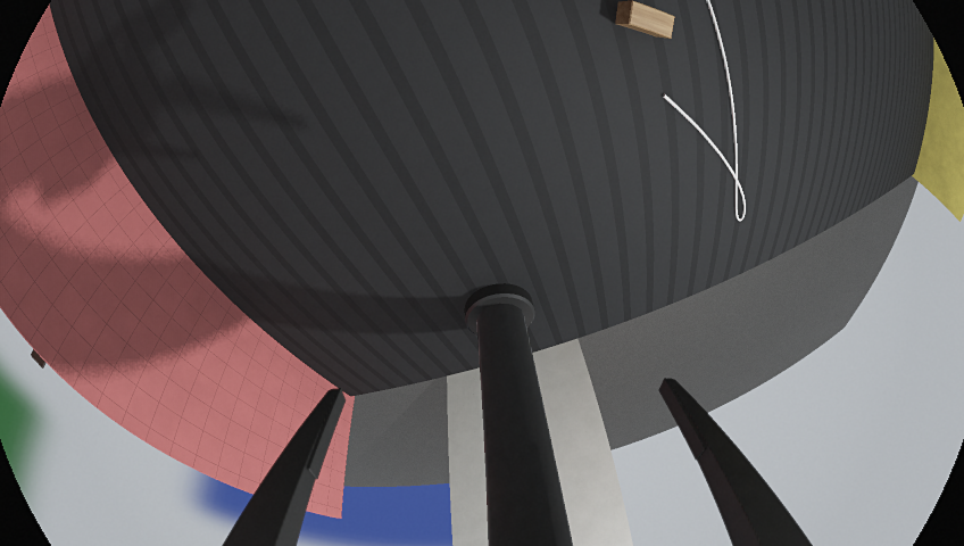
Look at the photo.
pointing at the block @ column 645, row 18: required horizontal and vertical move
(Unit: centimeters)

Needs 12.3 centimeters right and 18.2 centimeters up to point at the block @ column 645, row 18.

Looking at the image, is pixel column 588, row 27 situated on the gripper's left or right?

Pretty sure it's right.

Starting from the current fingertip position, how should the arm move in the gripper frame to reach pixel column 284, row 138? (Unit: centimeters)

Move 19.0 centimeters left, 8.5 centimeters up and 20.6 centimeters forward.

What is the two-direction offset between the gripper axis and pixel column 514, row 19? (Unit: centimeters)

Move the gripper 2.1 centimeters right and 17.1 centimeters up.

